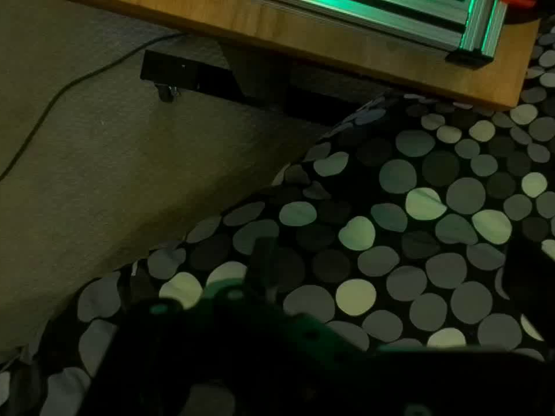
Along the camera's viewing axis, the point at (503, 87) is 45.3 cm out.
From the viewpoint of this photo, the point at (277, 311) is 10.9 cm away.
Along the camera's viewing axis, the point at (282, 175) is 56.7 cm out.
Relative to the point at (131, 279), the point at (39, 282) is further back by 68.1 cm.
